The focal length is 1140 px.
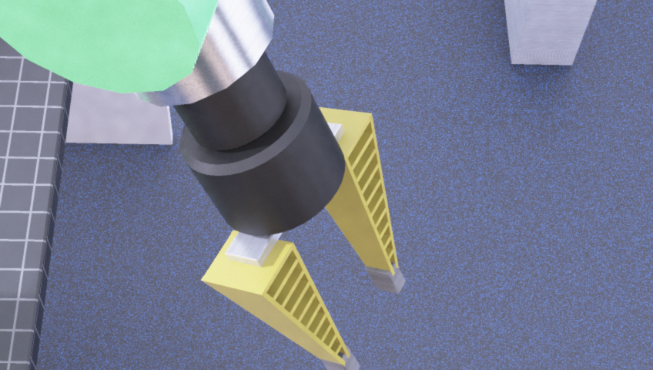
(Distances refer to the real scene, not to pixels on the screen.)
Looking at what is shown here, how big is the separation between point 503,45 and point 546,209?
13.94 inches

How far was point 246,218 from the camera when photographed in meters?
0.55

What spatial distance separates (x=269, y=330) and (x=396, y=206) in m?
0.31

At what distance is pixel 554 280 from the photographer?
6.177ft

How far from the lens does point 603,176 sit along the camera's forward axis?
1.99 metres

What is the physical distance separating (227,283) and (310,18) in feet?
5.34

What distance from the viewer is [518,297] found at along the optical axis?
6.118 feet

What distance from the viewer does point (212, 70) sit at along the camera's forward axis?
478 mm

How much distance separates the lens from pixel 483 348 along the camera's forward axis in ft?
5.96

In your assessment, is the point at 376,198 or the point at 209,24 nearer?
the point at 209,24

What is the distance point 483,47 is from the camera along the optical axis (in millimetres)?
2125

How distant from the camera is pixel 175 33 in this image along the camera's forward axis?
0.43 meters

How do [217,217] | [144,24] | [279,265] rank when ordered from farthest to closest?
[217,217] → [279,265] → [144,24]

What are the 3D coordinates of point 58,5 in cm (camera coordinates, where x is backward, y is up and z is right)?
(-43.6, 6.9, -10.3)

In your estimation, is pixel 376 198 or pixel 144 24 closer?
pixel 144 24

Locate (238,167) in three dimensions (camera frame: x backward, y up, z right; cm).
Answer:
(-52.0, 0.8, -4.0)

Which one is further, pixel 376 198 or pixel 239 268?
pixel 376 198

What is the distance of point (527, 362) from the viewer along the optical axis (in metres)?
1.81

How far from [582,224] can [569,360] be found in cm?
25.2

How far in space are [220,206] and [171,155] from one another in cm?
144.0

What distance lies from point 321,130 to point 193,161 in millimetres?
62

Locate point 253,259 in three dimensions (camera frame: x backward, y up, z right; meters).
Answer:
(-0.551, -0.036, -0.035)

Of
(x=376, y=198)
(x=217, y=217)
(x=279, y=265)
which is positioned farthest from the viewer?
(x=217, y=217)
